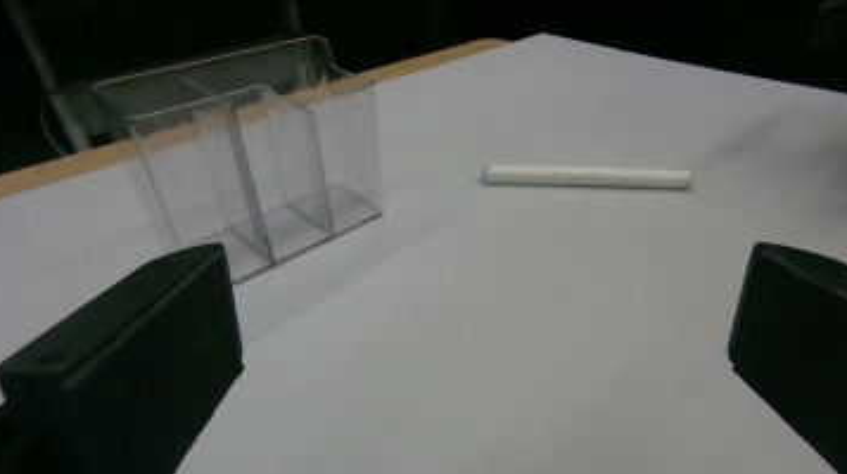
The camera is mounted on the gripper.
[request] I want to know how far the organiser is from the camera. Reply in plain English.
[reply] Looks like 254 mm.
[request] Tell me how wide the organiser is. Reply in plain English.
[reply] Close to 134 mm.
